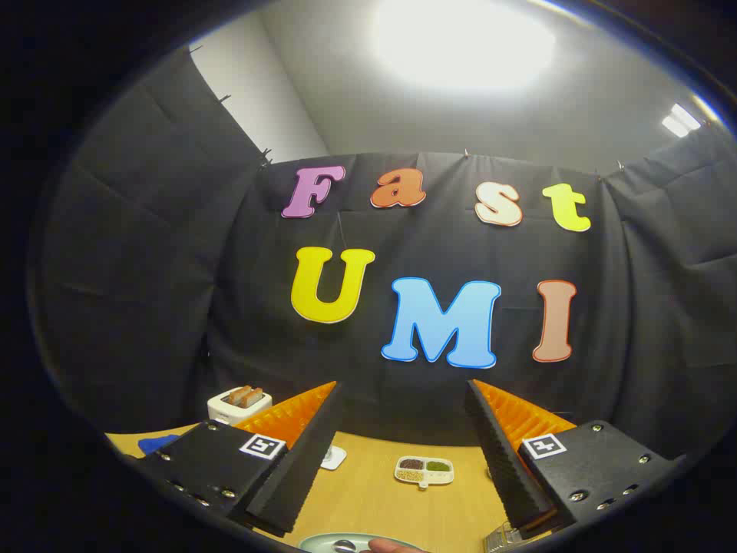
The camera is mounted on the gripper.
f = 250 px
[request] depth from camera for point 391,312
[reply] 0.750m
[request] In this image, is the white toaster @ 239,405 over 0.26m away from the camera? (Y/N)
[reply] Y
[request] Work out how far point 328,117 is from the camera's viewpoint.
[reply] 1.566m
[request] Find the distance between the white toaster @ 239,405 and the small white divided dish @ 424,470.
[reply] 0.506m
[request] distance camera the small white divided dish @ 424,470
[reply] 0.451m
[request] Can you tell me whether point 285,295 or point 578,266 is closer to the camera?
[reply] point 578,266
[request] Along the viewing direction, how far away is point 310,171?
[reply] 1.027m
